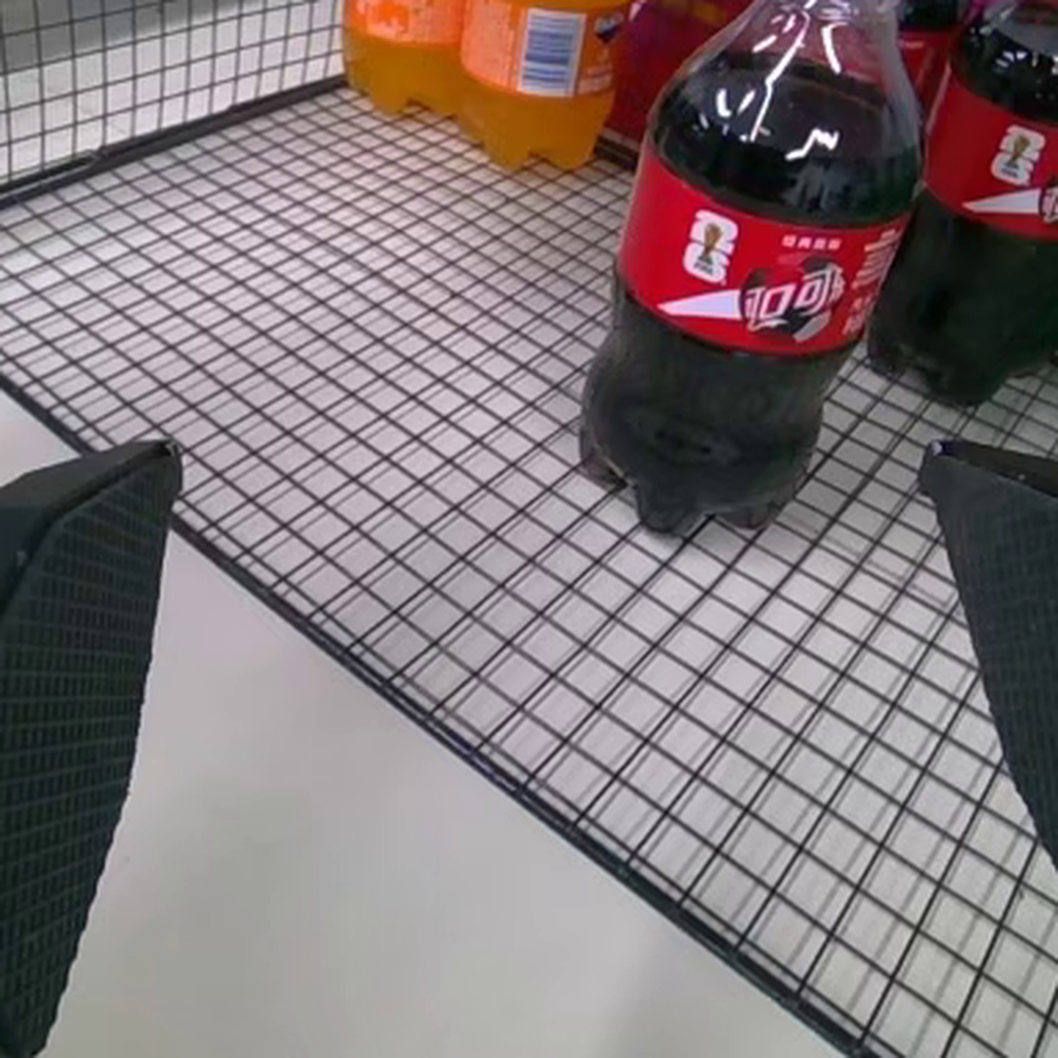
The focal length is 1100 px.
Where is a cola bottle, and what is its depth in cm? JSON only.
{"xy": [772, 189], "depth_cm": 22.0}
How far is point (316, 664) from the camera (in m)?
0.242
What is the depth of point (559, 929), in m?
0.202
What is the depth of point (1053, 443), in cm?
33.8
